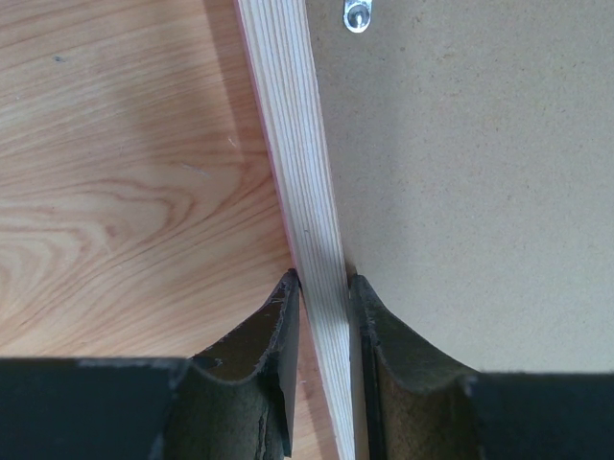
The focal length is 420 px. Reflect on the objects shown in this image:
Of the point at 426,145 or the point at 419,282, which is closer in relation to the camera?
the point at 426,145

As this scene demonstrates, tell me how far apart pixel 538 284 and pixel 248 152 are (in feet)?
0.453

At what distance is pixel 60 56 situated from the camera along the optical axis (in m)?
0.109

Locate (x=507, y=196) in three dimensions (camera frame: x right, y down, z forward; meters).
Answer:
(0.077, -0.013, 0.154)

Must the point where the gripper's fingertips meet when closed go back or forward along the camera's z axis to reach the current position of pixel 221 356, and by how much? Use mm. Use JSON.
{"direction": "back", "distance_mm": 72}

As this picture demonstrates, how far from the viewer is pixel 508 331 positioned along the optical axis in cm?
18.8

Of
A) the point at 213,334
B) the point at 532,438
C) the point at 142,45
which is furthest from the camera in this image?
the point at 213,334

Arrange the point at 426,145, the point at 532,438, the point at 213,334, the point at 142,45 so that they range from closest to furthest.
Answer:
the point at 532,438 < the point at 142,45 < the point at 426,145 < the point at 213,334

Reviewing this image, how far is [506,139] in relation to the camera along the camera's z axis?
0.469 ft

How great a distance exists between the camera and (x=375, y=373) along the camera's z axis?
66 millimetres

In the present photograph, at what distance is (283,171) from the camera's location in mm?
124

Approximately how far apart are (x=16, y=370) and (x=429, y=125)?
12.8 cm

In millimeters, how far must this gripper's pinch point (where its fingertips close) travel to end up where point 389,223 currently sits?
31

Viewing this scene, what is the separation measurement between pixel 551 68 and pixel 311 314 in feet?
0.386

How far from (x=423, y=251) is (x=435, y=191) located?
0.025m

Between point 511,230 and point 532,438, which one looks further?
point 511,230

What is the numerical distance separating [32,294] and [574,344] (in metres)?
0.236

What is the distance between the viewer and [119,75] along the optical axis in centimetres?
11.4

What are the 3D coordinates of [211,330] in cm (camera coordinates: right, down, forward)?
(-3.6, 3.8, 16.0)

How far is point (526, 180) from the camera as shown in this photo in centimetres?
15.2

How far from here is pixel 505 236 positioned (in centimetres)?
16.3

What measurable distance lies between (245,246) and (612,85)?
5.59 inches

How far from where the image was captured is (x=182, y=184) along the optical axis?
13.2 centimetres

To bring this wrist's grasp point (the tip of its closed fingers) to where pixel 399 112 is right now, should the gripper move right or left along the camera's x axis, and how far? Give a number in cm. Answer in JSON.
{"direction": "right", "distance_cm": 2.3}

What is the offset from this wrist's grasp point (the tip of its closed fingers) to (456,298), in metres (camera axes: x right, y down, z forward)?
(0.056, 0.010, 0.023)

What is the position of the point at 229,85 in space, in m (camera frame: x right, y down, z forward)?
(-0.022, -0.042, 0.121)

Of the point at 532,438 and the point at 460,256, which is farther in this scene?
the point at 460,256
